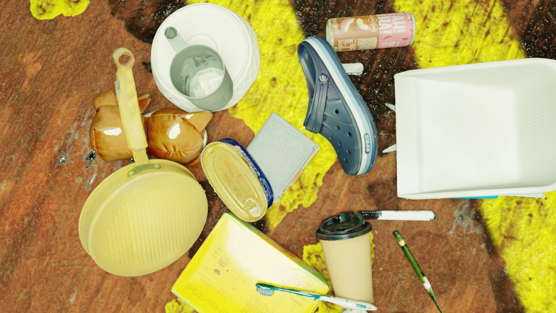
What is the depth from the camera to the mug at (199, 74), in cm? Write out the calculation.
Edges: (164, 35), (233, 90)
Actual size parallel to the image plane ≈ 14.2 cm
Size in the image = √((233 − 164)² + (90 − 35)²) = 88 px
Focal length ≈ 400 px
Distance = focal length × actual size ÷ size in the image = 400 × 14.2 ÷ 88 = 64.5 cm
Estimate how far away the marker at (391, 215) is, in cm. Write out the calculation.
Edges: (362, 215), (435, 215)
Actual size parallel to the image plane ≈ 12.5 cm
Size in the image = 435 − 362 = 73 px
Distance = focal length × actual size ÷ size in the image = 400 × 12.5 ÷ 73 = 68.5 cm
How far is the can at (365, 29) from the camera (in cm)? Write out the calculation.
Edges: (326, 35), (415, 28)
Actual size parallel to the image plane ≈ 15.8 cm
Size in the image = √((415 − 326)² + (35 − 28)²) = 89 px
Distance = focal length × actual size ÷ size in the image = 400 × 15.8 ÷ 89 = 71.0 cm
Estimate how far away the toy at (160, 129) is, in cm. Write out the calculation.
Edges: (89, 127), (207, 135)
Actual size parallel to the image plane ≈ 20.3 cm
Size in the image = √((207 − 89)² + (135 − 127)²) = 118 px
Distance = focal length × actual size ÷ size in the image = 400 × 20.3 ÷ 118 = 68.8 cm
